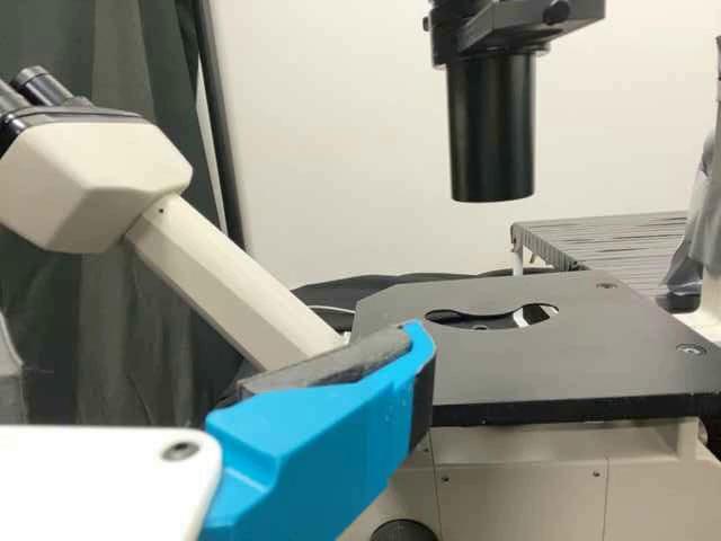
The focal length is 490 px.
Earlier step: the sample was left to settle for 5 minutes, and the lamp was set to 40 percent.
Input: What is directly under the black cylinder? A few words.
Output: the flat stage plate
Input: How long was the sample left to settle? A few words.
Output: 5 minutes
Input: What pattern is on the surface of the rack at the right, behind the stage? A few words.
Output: parallel stripes
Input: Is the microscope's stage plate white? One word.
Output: No
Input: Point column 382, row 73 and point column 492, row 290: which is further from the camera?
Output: Point column 382, row 73.
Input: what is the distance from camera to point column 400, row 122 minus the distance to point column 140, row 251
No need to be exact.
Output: Approximately 85 centimeters.
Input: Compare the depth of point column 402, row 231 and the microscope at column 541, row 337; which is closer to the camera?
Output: The microscope at column 541, row 337.
